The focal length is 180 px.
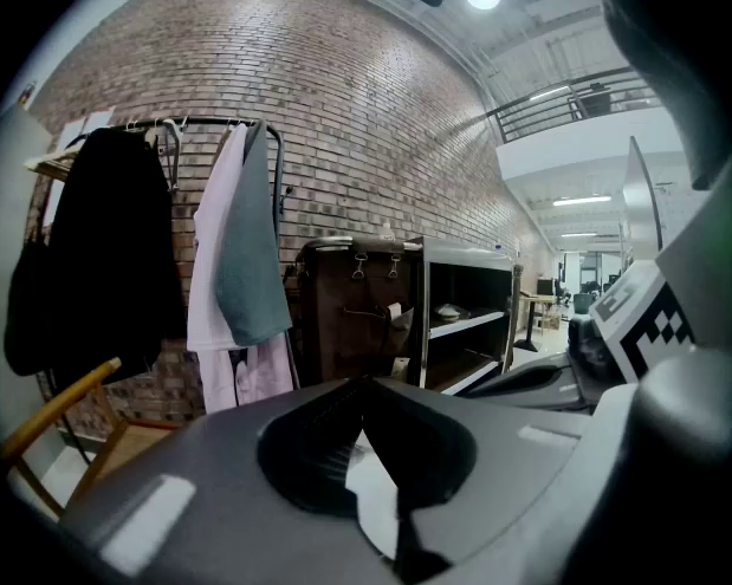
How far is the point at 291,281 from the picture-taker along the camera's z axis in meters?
0.740

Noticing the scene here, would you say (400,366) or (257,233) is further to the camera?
(400,366)

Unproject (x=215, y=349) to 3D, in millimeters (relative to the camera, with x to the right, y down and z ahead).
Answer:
(-274, 104, 261)

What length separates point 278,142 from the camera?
484mm

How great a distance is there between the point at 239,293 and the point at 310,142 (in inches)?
35.20

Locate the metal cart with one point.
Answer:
(465, 327)

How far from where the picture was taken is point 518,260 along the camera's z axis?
2457 mm

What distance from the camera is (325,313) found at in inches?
17.61

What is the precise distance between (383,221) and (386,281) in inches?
24.73

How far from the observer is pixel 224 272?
0.257 m

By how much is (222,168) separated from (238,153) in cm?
4.9

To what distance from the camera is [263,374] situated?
0.386 m

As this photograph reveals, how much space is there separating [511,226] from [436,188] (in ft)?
6.445

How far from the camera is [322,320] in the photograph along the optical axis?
449mm

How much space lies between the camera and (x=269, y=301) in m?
0.314

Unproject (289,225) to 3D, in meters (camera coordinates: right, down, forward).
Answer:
(-0.340, -0.300, 0.729)

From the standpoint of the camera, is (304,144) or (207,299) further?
(304,144)

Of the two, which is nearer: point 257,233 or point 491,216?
point 257,233
